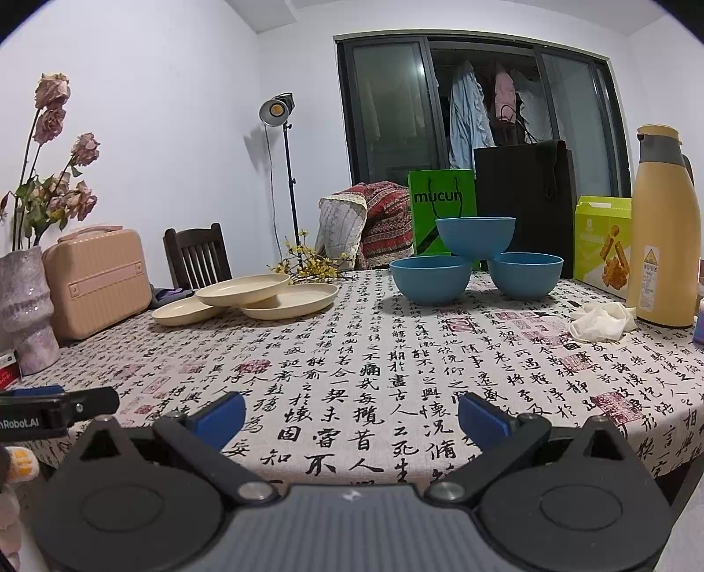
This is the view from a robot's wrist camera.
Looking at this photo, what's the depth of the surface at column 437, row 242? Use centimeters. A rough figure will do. The depth is 84 centimeters.
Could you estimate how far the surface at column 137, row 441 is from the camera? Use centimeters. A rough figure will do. That's 7 centimeters.
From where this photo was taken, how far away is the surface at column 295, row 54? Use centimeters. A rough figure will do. It's roughly 185 centimeters from the lens.
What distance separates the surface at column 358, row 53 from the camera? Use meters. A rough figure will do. It's roughly 1.91 meters from the lens.
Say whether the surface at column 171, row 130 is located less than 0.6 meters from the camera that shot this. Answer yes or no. no
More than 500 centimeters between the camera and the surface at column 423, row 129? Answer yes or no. no
